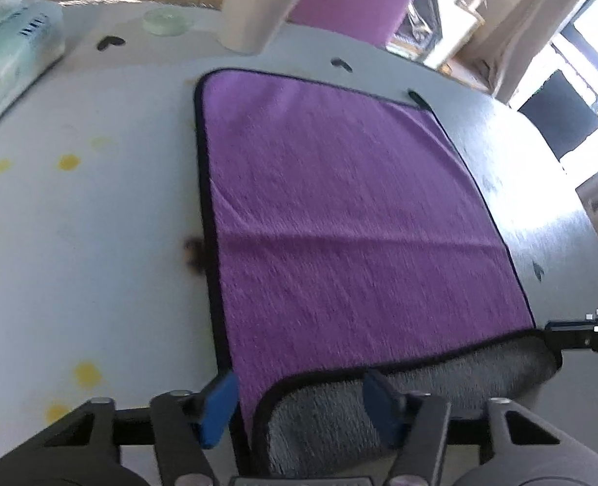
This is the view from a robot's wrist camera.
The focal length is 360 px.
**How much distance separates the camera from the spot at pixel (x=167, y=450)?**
about 6.6 centimeters

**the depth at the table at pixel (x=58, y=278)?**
about 16.4 centimeters

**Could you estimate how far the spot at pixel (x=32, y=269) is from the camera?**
about 16.0 centimeters

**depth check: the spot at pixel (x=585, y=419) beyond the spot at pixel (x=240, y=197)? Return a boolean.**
true

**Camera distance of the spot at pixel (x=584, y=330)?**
about 23.7 centimeters

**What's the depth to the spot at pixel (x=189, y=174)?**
about 23.2 centimeters

